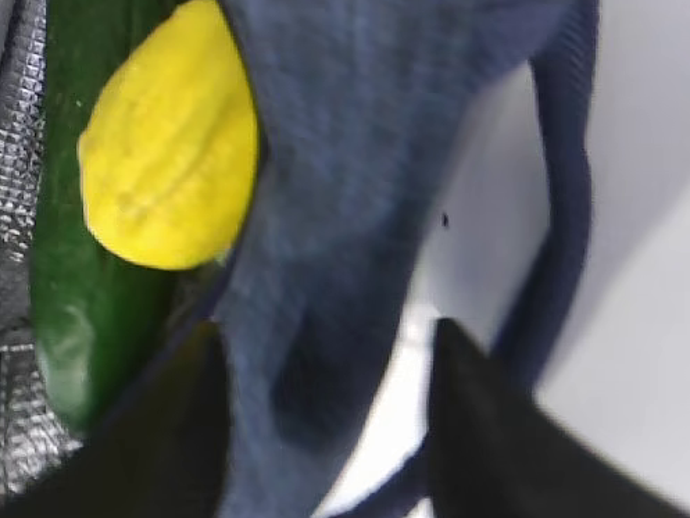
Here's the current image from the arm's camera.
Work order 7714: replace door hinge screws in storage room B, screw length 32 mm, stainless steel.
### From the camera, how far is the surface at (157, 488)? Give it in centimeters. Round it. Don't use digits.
eight centimetres

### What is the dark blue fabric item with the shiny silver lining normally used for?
Carrying food

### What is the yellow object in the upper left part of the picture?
A lemon

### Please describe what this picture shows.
The picture shows a lemon and a cucumber in a dark blue fabric bag with a shiny silver lining, beside a white surface, with dark gripper fingers at the bottom edge.

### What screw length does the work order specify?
The work order specifies a screw length of 32 mm.

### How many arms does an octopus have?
An octopus has eight arms.

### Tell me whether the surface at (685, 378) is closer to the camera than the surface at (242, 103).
no

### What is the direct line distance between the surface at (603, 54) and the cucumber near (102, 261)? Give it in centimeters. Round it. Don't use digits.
fourteen centimetres

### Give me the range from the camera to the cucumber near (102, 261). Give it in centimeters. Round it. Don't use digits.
fifteen centimetres

